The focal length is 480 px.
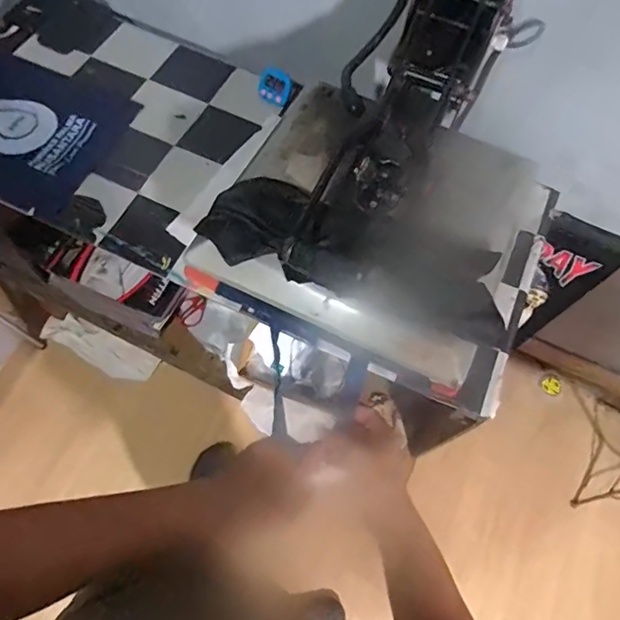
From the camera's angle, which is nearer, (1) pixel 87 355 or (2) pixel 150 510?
(2) pixel 150 510

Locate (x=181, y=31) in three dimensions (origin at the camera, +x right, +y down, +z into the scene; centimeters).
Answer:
(-39.7, -85.8, 146.1)

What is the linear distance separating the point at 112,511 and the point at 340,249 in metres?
0.384

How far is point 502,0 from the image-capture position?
650 millimetres

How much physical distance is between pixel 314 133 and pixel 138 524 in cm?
54.9

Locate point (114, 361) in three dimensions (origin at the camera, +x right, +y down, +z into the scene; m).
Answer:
(-0.623, 0.164, 1.532)

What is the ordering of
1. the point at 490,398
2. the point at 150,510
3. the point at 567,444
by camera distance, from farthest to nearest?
the point at 567,444 > the point at 490,398 > the point at 150,510

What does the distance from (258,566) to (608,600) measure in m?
1.401

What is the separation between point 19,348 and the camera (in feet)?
4.933

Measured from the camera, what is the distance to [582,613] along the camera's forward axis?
1.390 meters

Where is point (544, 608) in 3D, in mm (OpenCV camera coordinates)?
(684, 869, 1400)

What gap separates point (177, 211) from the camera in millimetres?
871

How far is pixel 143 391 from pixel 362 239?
46.00 inches

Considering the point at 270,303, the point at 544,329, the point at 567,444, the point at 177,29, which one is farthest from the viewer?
the point at 544,329

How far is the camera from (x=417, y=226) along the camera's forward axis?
0.634m

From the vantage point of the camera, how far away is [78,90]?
1.018 meters

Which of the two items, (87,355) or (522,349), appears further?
(522,349)

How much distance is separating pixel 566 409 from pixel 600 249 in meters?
0.767

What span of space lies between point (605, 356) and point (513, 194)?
58.92 inches

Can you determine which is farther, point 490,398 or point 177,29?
point 177,29

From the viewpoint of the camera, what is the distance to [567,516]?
148.7 centimetres

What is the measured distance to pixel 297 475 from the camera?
533mm

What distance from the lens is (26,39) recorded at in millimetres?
1059
